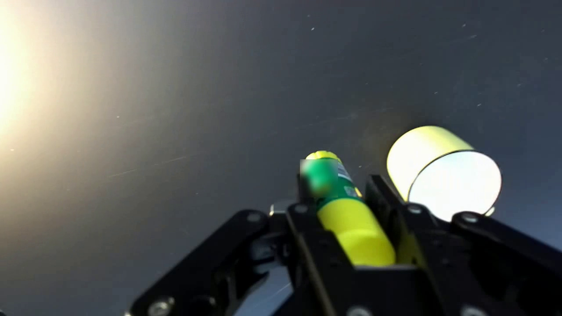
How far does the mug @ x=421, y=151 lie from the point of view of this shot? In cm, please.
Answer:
The depth is 33.8 cm.
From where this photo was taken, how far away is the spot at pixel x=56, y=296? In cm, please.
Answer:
Its depth is about 50.3 cm.
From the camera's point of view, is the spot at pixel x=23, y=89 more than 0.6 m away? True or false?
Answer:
False.
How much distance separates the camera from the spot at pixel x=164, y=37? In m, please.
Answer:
The camera is 0.338 m from the spot at pixel x=164, y=37.
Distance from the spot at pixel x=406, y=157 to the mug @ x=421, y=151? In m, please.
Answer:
It comes to 0.021 m.
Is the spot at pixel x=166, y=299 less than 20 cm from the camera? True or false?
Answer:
True.
